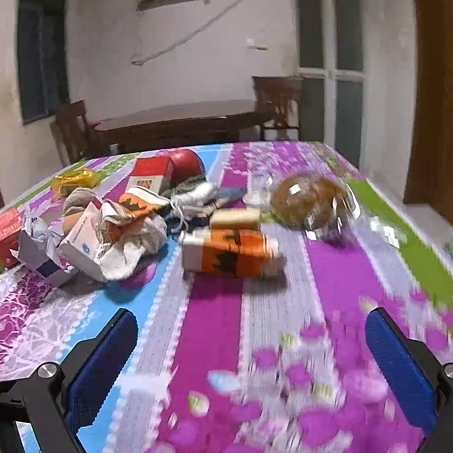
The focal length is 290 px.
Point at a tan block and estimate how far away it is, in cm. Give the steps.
Pixel: (235, 217)
Edge pixels: (210, 219), (261, 219)
Span in pixels = 261 - 210 = 51 px
Real span ≈ 5.1 cm
Distance from the camera = focal length × real span / span in pixels = 290 × 5.1 / 51 = 29.0 cm
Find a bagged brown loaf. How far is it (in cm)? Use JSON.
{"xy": [310, 198], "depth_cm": 31.3}
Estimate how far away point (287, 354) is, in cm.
17.1
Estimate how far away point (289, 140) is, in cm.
239.5
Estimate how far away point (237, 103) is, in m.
1.85
